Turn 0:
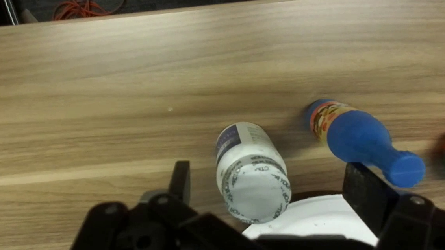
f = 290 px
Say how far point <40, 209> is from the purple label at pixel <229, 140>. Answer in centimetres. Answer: 19.0 centimeters.
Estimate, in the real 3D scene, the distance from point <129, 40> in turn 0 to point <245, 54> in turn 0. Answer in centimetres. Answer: 9.0 centimeters.
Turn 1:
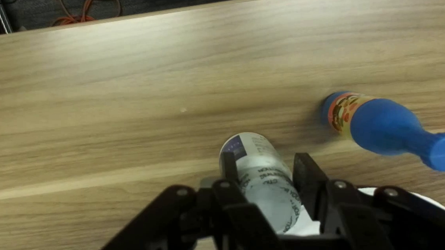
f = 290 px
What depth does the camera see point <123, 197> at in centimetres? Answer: 24.5 centimeters.
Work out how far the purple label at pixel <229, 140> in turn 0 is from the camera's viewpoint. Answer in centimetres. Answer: 20.4 centimeters.
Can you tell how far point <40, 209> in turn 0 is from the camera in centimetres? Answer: 25.6 centimeters.
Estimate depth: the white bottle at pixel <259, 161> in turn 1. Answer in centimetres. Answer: 17.1 centimeters.
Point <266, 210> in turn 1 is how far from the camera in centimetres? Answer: 15.9 centimeters.
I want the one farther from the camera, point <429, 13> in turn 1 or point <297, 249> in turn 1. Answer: Point <429, 13> in turn 1.
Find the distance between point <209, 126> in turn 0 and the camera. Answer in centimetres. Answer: 24.0 centimeters.
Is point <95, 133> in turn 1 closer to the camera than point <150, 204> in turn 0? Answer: No.
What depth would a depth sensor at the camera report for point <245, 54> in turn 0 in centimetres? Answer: 22.6 centimeters.
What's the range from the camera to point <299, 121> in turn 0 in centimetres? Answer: 24.1 centimeters.
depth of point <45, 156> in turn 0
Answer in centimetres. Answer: 24.3 centimeters.
